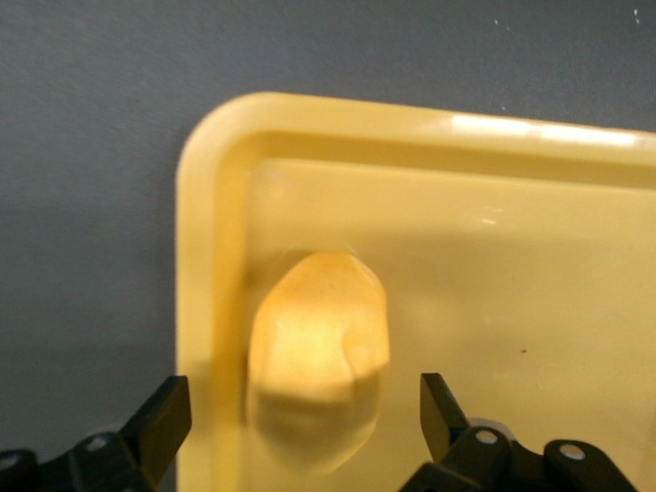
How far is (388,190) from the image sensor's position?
0.189 meters

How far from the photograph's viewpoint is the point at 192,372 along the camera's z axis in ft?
0.569

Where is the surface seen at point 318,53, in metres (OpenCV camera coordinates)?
(-0.006, -0.089, 0.179)

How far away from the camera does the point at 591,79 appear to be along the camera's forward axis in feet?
0.641

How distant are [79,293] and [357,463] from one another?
0.557 feet

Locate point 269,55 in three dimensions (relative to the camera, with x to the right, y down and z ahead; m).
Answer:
(-0.028, -0.087, 0.177)

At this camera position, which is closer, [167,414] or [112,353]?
[167,414]

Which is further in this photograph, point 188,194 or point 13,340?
point 13,340

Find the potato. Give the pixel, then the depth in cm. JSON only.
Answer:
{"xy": [321, 359], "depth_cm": 15.8}

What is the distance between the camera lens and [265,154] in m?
0.175

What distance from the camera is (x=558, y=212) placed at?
20.1 centimetres

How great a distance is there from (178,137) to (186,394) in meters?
0.110

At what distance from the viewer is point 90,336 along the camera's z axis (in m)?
0.193

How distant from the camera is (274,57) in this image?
17.7 cm

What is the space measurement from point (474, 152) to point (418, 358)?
0.353 ft

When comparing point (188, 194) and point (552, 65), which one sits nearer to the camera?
point (188, 194)

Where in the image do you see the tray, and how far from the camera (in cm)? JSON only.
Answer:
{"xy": [492, 237], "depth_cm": 20.0}

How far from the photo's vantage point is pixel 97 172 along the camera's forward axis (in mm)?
178

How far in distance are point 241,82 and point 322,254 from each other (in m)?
0.086
